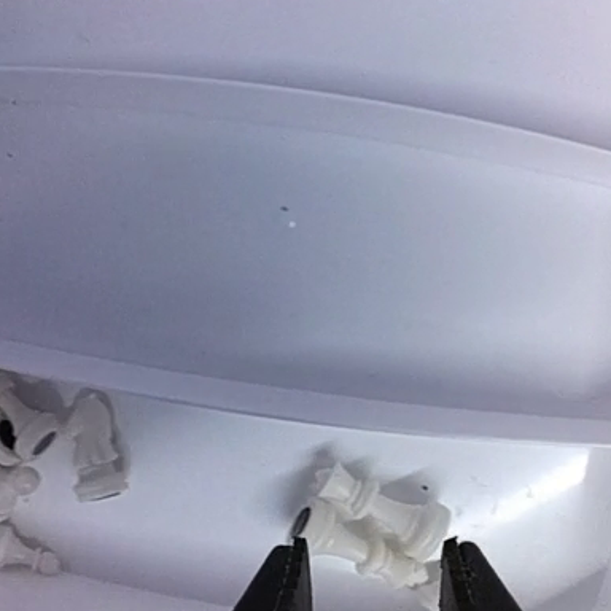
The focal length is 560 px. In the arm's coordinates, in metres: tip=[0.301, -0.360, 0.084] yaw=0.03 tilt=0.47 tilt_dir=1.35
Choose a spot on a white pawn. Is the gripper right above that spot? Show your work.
White pawn: at (7, 551)
Spot straight below the gripper: (343, 453)
Gap right in the picture ≈ -0.113 m
Gap up in the picture ≈ -0.033 m
Picture right, in the arm's axes = (cos(yaw), sin(yaw)) = (cos(0.03), sin(0.03)) = (1.000, 0.030)
Picture up, in the arm's axes = (-sin(yaw), cos(yaw)) = (-0.030, 1.000)
Move = gap right × picture right + gap up × picture up = -0.113 × (1.000, 0.030) + (-0.033) × (-0.030, 1.000) = (-0.112, -0.036) m
Goal = tip + move = (0.301, -0.360) + (-0.112, -0.036) = (0.189, -0.396) m
Distance to move = √((-0.112)² + (-0.036)²) = 0.118 m
Lined up (within 0.02 m)? 0.118 ≥ 0.02, so no
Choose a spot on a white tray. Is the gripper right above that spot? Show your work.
White tray: at (371, 185)
Spot straight below the gripper: (343, 453)
Gap right in the picture ≈ 0.010 m
Gap up in the picture ≈ 0.082 m
Picture right, in the arm's axes = (cos(yaw), sin(yaw)) = (cos(0.03), sin(0.03)) = (1.000, 0.030)
Picture up, in the arm's axes = (-sin(yaw), cos(yaw)) = (-0.030, 1.000)
Move = gap right × picture right + gap up × picture up = 0.010 × (1.000, 0.030) + 0.082 × (-0.030, 1.000) = (0.008, 0.082) m
Goal = tip + move = (0.301, -0.360) + (0.008, 0.082) = (0.309, -0.278) m
Distance to move = √(0.008² + 0.082²) = 0.082 m
Lined up (within 0.02 m)? 0.082 ≥ 0.02, so no
